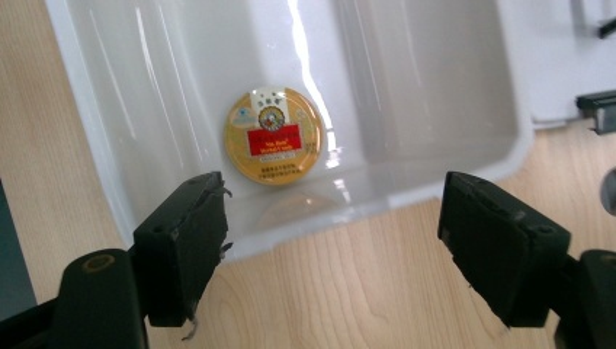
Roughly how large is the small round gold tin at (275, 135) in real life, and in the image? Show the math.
Physical size ≈ 7.1 cm
Edge pixels: (224, 135), (321, 135)
Size in pixels = 321 - 224 = 97 px
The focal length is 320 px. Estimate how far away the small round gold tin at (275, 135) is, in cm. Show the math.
Depth = focal length * physical size / size in pixels = 320 * 7.1 / 97 = 23.4 cm
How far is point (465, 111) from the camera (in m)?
0.272
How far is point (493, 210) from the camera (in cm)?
7.6
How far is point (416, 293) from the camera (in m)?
0.271
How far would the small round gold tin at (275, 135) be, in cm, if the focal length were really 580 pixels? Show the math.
Depth = focal length * physical size / size in pixels = 580 * 7.1 / 97 = 42.5 cm
